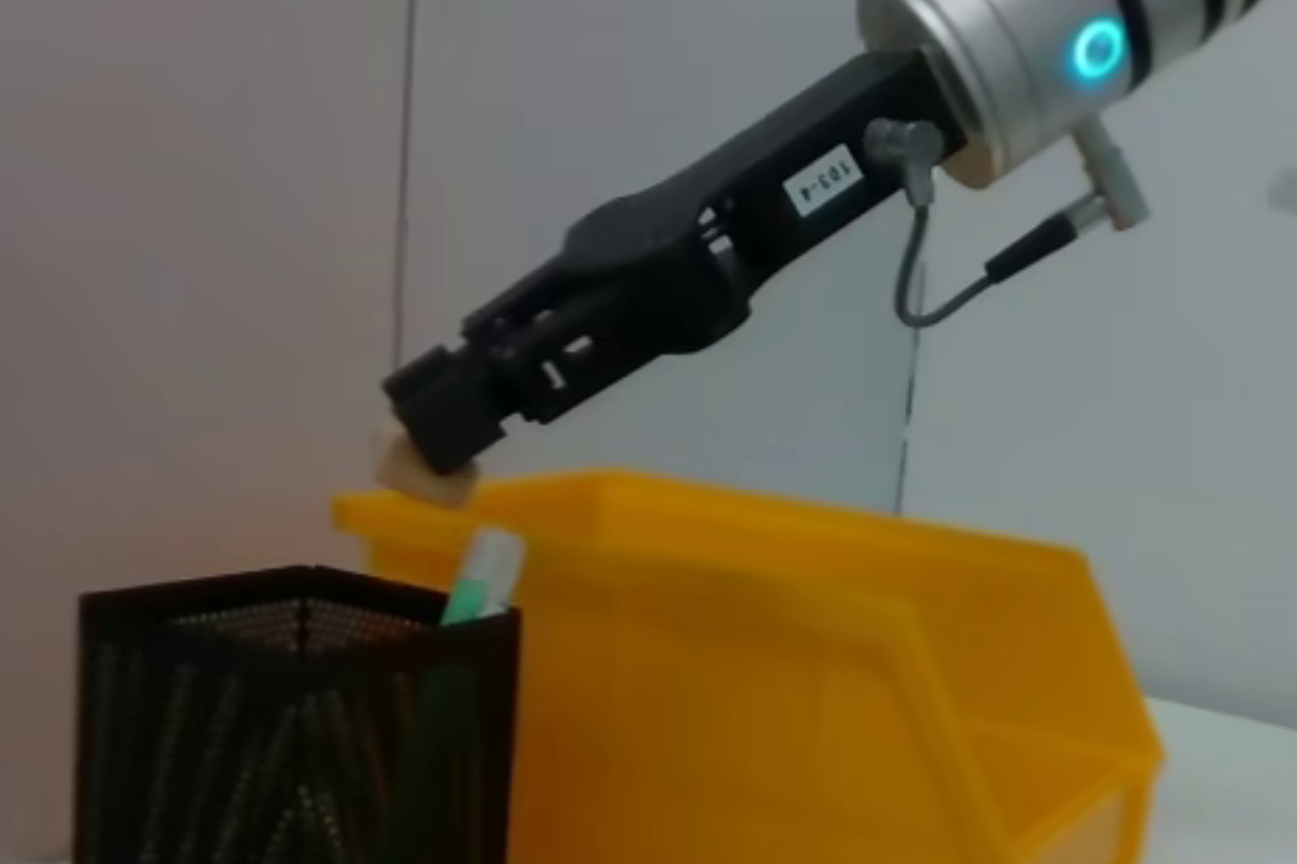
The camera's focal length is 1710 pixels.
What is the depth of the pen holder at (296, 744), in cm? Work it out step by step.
Physical size ≈ 9.7 cm
Opposite edges: (76, 809), (505, 836)
Size in pixels = √((505 - 76)² + (836 - 809)²) = 430 px
Depth = focal length · physical size / size in pixels = 1710 · 9.7 / 430 = 38.6 cm
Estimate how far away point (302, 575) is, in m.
0.447
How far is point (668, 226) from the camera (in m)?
0.390
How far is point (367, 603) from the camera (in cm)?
44.4
